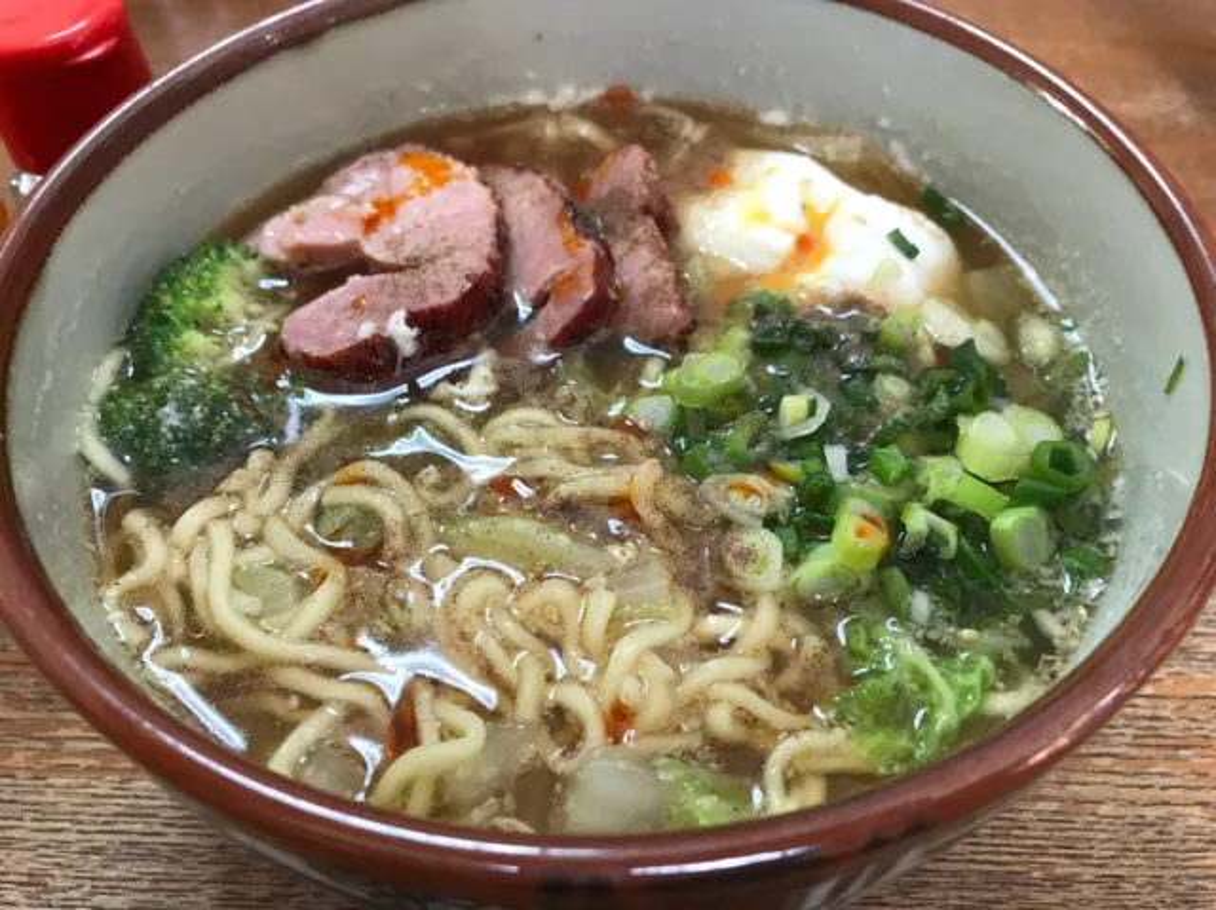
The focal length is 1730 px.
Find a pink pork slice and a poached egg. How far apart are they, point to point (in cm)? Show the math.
Pink pork slice: pixel (384, 215), depth ≈ 31.4 cm
Poached egg: pixel (814, 234), depth ≈ 31.6 cm
Offset across the image ≈ 7.8 cm
Depth offset = 31.6 − 31.4 = 0.2 cm
Distance = √(offset across the image² + depth offset²) = √(7.8² + 0.2²) = 7.8 cm
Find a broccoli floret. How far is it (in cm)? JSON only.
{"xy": [187, 422], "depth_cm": 27.9}
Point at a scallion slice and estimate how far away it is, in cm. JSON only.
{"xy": [707, 379], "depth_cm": 28.5}
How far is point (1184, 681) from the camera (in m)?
0.272
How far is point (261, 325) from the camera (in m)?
0.303
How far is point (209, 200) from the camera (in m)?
0.312
